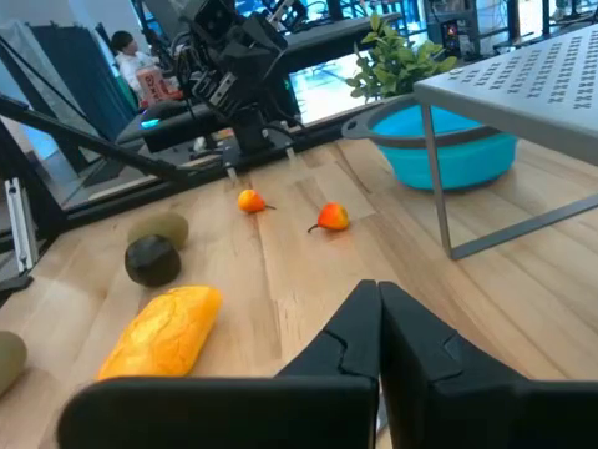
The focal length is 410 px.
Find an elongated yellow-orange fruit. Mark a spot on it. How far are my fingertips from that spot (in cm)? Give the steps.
Where the fingertips would meet: pixel (384, 296), depth: about 10.9 cm
Elongated yellow-orange fruit: pixel (163, 337), depth: about 28.9 cm
Forward = object depth - fingertip depth = 28.9 - 10.9 = 18.0 cm
Right of the fingertips: about -14.0 cm
Down from the fingertips: about 6.0 cm
Total distance = sqrt(forward^2 + right^2 + down^2) = sqrt(18.0^2 + (-14.0)^2 + 6.0^2) = 23.6 cm
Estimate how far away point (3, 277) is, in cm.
57.1
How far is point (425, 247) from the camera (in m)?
0.383
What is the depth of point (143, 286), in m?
0.439
